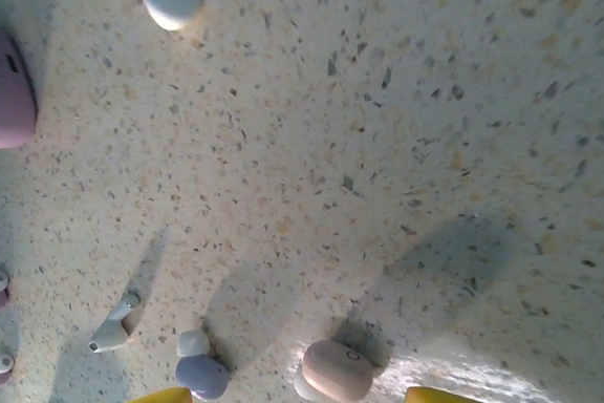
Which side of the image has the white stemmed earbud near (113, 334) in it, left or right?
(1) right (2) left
2
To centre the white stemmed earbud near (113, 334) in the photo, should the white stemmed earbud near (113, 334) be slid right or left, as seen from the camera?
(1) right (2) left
1
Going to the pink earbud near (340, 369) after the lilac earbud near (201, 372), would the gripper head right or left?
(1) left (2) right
2
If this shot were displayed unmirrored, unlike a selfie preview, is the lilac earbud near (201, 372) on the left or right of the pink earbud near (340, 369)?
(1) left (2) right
1
